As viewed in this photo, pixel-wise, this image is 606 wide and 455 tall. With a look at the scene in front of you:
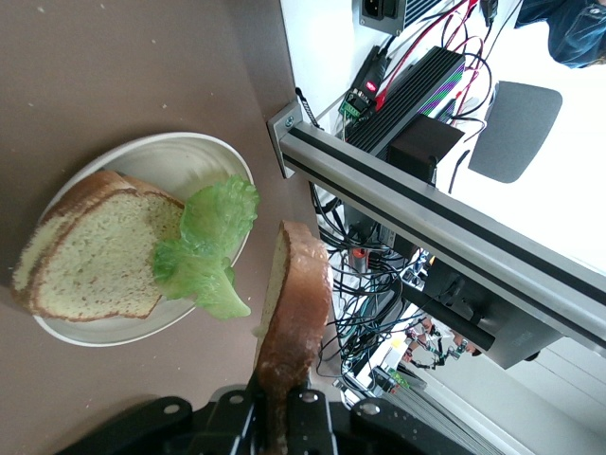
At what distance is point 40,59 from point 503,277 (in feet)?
1.104

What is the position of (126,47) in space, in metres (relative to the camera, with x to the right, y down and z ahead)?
(-0.114, -0.116, 0.230)

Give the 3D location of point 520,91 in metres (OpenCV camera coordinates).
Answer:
(0.922, -0.603, 1.567)

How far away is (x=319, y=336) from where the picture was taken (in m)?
0.120

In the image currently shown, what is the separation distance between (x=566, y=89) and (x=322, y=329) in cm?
184.3

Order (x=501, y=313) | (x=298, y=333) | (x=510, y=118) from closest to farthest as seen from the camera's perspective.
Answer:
(x=298, y=333) → (x=501, y=313) → (x=510, y=118)

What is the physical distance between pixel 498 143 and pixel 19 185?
1.947m

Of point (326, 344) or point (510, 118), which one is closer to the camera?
point (326, 344)

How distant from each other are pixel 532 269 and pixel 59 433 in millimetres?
462

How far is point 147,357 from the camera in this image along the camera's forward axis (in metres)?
0.413

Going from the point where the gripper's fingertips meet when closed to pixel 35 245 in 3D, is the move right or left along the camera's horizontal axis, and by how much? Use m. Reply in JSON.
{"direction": "left", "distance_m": 0.143}

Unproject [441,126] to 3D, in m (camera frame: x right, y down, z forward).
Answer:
(0.184, -0.142, 0.496)

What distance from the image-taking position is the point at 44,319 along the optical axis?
0.259 m

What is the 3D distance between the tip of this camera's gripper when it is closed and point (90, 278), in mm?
158

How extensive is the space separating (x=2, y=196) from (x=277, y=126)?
0.231 m

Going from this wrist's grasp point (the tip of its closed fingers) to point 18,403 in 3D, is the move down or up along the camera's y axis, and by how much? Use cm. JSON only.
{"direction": "down", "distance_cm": 8.3}

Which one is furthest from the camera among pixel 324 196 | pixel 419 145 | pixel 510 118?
pixel 510 118

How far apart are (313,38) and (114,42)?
198mm

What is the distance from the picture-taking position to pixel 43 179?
0.766 ft

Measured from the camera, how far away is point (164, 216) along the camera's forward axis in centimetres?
27.8

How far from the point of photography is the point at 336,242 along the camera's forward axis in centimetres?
64.4

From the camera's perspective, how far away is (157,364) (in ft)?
1.424

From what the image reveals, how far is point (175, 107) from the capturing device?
10.98 inches

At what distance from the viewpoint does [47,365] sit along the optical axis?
12.26 inches

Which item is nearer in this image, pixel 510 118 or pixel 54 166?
pixel 54 166

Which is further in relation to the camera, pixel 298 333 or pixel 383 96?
pixel 383 96

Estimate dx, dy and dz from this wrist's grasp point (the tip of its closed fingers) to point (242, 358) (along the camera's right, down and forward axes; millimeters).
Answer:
(-98, 154, 457)
